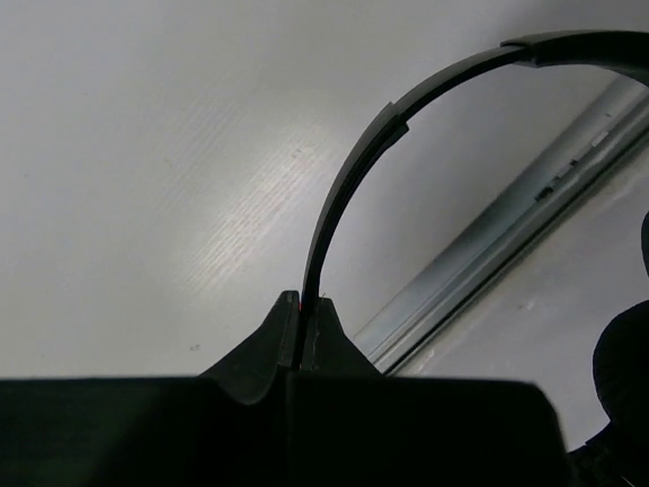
[request] Does the surface at [345, 220] lie beyond 10 cm of the camera? Yes or no?
[reply] yes
[request] What's the distance from my viewpoint to the surface at [21, 88], in centimeters? Number only.
[reply] 31.1
[request] Is the surface at [275, 317] or is the surface at [476, 347] the farther one from the camera?
[reply] surface at [476, 347]
[request] Report the depth value at the surface at [381, 247]. I need it in centimeters. Number only.
[reply] 31.2
